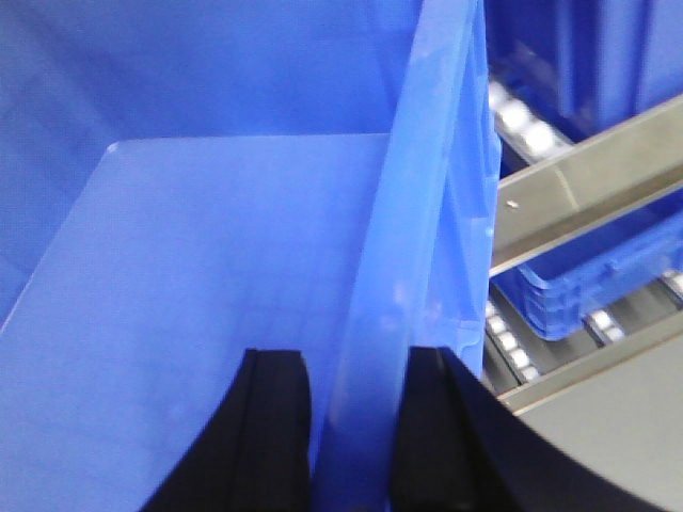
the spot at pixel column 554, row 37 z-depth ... 40 cm
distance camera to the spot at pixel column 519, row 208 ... 40 cm
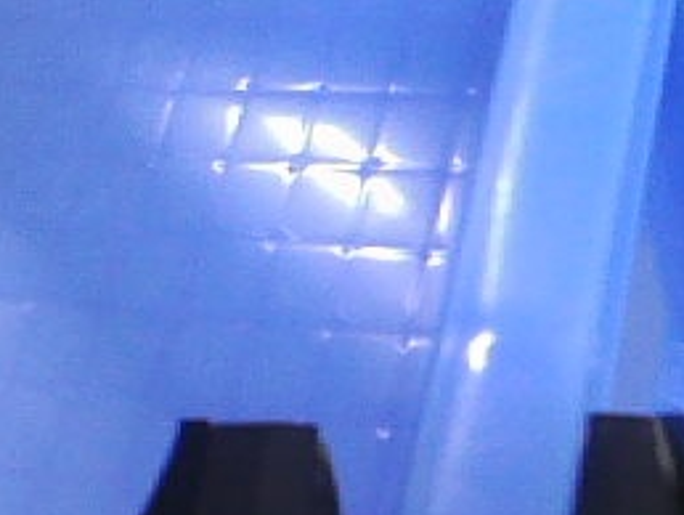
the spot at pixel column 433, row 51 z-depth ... 33 cm
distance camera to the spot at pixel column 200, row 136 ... 35 cm
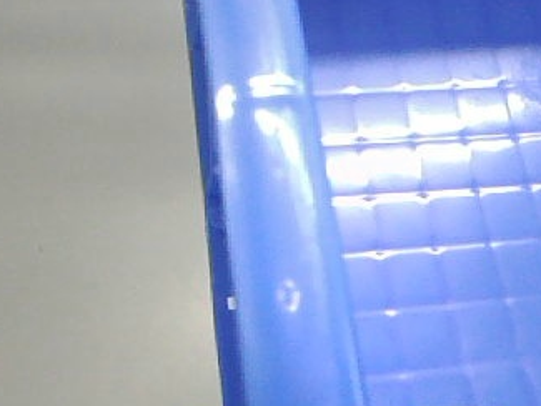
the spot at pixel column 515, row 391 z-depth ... 25 cm
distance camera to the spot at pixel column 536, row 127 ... 30 cm
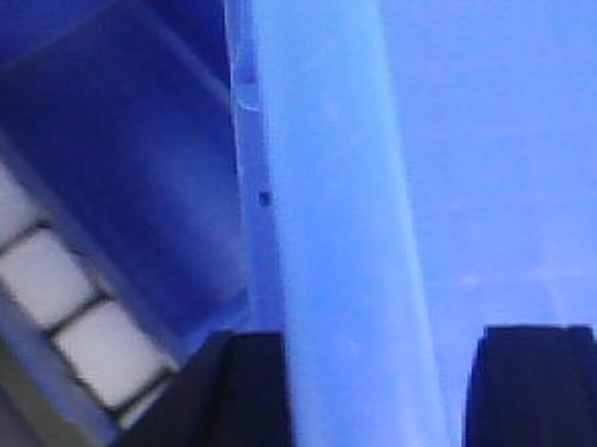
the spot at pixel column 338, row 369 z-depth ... 10 cm
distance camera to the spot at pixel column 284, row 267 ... 11 cm
